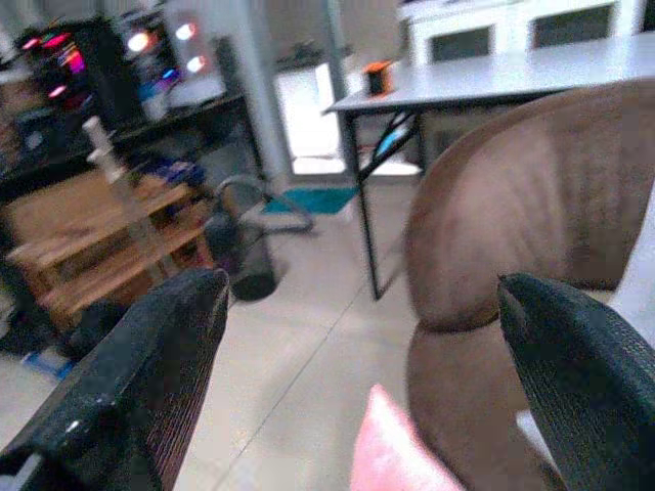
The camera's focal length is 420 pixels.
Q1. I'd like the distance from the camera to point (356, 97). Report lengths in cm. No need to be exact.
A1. The camera is 116 cm from point (356, 97).

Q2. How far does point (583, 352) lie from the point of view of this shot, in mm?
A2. Estimated at 69 mm.

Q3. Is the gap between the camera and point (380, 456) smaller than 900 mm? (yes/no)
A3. yes

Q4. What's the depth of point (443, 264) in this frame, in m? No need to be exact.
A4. Approximately 0.70 m.

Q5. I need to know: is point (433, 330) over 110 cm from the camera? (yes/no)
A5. no

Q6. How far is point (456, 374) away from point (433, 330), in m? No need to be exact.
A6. roughly 0.12 m

